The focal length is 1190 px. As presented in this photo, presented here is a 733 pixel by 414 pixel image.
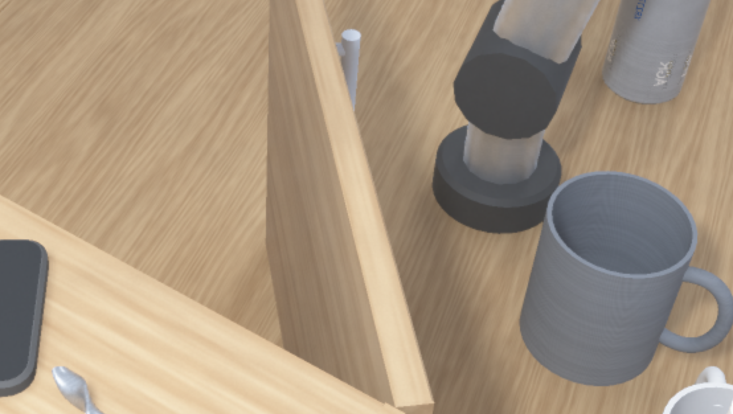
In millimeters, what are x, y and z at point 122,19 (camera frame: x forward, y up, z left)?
(1022, 162, 211)

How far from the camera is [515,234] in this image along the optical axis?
34.31 inches

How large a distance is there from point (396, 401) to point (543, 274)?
347 millimetres

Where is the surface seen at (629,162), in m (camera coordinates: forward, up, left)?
(0.936, 0.035, -0.204)

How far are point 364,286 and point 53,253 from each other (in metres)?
0.121

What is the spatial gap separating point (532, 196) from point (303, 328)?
0.832 ft

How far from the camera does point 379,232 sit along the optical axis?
1.564 ft

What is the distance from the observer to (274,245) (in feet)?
2.566

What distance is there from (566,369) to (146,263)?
0.965 ft

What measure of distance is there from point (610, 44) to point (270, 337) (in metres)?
0.392

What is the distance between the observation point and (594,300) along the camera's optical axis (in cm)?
72.5

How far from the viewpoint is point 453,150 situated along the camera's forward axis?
0.879m

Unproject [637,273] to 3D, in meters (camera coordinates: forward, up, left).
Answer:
(0.814, -0.045, -0.182)

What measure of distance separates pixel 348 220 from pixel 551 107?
331 millimetres

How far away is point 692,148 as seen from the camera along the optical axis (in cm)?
95.2

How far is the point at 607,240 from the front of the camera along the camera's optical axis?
0.809m

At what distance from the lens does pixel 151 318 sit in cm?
43.7

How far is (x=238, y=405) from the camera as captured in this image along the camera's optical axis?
16.26 inches
